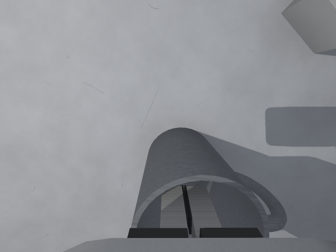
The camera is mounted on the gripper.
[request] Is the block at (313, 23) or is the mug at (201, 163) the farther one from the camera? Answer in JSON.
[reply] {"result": "block"}
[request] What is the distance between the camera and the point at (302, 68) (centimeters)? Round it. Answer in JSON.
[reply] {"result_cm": 19}
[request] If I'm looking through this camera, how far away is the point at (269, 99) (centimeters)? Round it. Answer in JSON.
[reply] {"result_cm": 19}
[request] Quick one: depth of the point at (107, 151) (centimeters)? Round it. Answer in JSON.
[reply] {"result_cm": 20}
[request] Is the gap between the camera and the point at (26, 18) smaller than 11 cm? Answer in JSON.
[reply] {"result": false}
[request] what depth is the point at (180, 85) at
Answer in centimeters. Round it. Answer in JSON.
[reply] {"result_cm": 19}
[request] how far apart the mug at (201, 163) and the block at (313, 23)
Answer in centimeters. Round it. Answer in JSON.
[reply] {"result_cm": 17}
